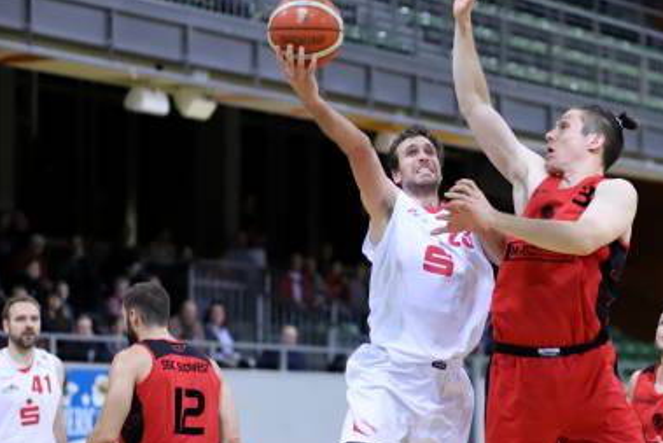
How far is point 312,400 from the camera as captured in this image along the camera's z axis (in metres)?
19.1

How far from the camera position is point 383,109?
2057 centimetres

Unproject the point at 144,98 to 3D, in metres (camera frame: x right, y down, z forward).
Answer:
(-2.03, -1.33, 18.09)

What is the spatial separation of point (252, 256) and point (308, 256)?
172 inches

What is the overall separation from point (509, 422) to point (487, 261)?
1.10 meters

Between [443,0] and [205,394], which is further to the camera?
[443,0]

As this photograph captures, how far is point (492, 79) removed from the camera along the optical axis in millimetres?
21931

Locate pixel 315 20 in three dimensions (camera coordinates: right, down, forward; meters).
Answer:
(-0.07, -0.90, 7.46)

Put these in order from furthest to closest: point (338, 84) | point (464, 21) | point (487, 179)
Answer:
point (487, 179) > point (338, 84) > point (464, 21)

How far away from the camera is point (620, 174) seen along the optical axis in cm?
2509

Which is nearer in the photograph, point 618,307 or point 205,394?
point 205,394

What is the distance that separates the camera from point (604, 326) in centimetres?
665

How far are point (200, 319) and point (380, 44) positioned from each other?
408 centimetres

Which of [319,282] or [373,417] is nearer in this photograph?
[373,417]

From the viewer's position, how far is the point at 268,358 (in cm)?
2023

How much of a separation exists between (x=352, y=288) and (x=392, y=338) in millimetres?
15820

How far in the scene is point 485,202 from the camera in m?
6.16

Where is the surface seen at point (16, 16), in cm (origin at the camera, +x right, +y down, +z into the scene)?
(-306, -199, 1630)

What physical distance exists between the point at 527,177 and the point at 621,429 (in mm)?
1109

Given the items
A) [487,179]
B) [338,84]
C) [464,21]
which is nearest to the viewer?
[464,21]

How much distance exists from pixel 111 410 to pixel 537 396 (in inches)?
83.5

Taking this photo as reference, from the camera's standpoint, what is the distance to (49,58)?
1682 centimetres

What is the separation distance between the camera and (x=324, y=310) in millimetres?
22094
